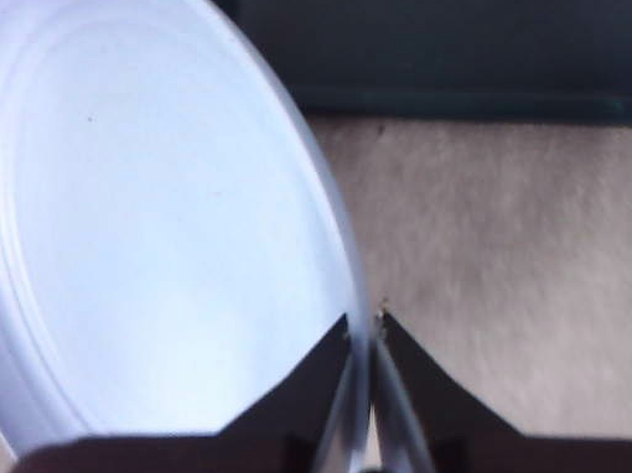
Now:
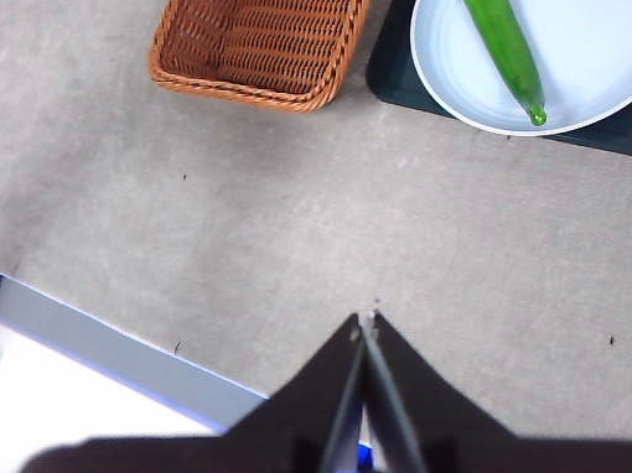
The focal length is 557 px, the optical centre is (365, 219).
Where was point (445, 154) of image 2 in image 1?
hidden
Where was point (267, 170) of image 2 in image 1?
hidden
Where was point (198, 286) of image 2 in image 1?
hidden
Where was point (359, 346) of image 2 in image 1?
on the gripper
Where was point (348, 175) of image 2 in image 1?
hidden
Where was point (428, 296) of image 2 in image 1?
hidden
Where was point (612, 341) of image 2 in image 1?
hidden
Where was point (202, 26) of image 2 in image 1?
out of view
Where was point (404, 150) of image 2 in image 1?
hidden
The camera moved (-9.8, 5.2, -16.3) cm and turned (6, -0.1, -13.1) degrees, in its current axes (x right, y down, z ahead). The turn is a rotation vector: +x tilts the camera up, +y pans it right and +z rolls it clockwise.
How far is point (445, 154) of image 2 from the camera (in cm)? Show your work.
In image 1: hidden, so can't triangulate
Estimated depth ≈ 45.0 cm
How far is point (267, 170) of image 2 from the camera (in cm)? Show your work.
In image 1: hidden, so can't triangulate
Estimated depth ≈ 50.4 cm
